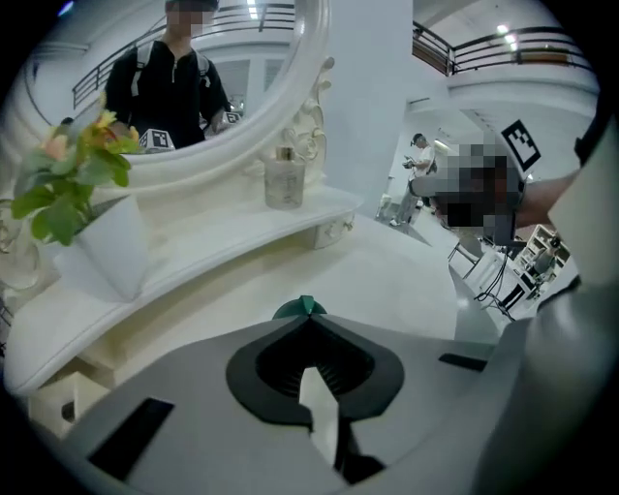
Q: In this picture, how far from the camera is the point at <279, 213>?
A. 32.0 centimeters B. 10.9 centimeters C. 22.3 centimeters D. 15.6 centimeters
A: C. 22.3 centimeters
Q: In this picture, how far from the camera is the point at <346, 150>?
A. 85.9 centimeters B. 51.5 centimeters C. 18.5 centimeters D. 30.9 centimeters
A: B. 51.5 centimeters
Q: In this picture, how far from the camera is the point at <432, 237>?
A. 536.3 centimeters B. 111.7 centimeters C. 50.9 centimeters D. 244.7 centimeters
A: D. 244.7 centimeters
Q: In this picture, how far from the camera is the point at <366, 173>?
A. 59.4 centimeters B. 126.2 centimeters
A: A. 59.4 centimeters
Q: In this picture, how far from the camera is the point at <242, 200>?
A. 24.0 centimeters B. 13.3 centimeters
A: A. 24.0 centimeters
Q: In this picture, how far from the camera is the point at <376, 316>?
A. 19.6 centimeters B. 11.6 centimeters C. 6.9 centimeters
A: A. 19.6 centimeters
